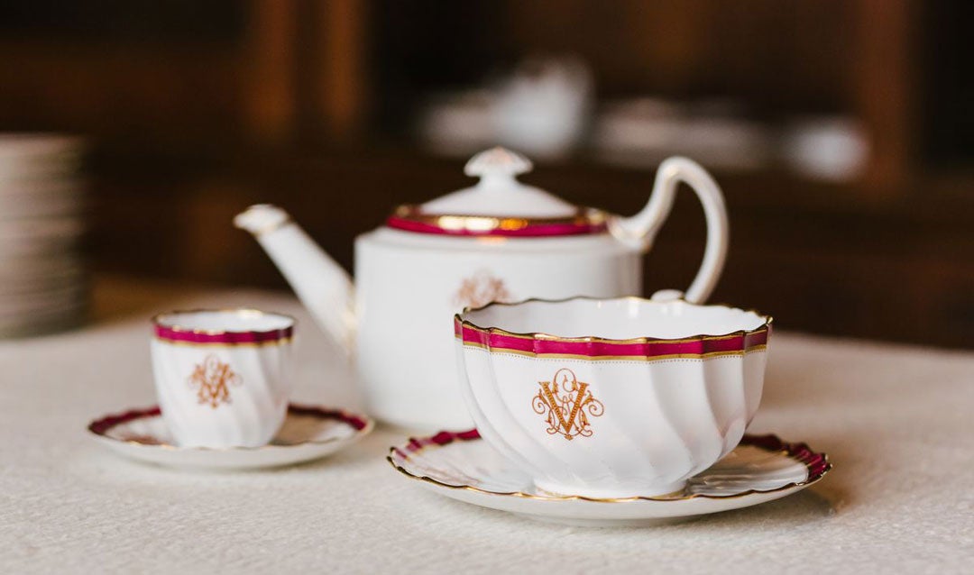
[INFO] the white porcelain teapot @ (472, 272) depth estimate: 86 cm
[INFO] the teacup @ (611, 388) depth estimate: 69 cm
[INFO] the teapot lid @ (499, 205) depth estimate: 87 cm
